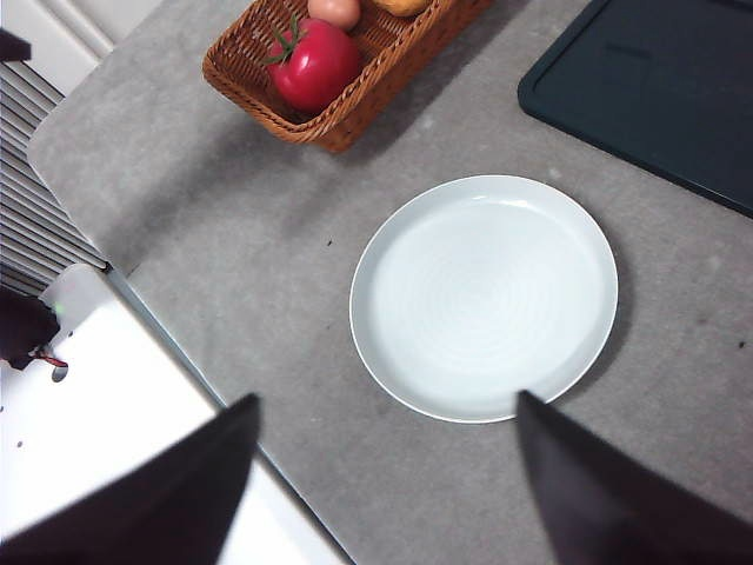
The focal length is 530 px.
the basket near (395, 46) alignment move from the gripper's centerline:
Right 8 mm, up 93 mm
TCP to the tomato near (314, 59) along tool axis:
380 mm
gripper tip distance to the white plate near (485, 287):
269 mm
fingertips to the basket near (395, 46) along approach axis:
364 mm
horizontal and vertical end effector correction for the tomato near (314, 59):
Left 60 mm, up 84 mm
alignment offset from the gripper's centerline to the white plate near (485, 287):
Right 71 mm, down 70 mm
